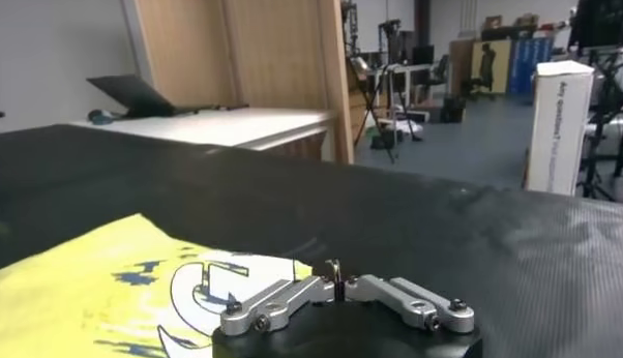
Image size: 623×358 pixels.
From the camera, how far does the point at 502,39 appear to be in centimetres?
654.3

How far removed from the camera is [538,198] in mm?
387

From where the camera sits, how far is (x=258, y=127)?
1.107 m

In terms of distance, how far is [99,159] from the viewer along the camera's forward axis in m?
0.816

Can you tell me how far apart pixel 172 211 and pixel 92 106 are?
11.175ft

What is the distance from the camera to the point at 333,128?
1290mm

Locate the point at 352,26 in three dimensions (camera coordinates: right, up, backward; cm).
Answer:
(39.5, 146.6, -330.3)

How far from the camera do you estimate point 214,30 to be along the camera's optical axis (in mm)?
2059

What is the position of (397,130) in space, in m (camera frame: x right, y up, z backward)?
(1.080, 0.598, -4.248)

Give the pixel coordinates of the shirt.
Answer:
(79, 288)

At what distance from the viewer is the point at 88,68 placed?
3169mm

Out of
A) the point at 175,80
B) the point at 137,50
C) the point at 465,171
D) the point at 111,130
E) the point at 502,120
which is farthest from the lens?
the point at 502,120

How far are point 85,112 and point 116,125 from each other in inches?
86.30

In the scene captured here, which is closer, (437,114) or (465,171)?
(465,171)

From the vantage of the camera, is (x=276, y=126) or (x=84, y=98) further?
(x=84, y=98)

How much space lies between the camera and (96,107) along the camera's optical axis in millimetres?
3244

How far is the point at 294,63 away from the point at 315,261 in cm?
144.4

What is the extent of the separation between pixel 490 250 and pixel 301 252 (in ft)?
0.563
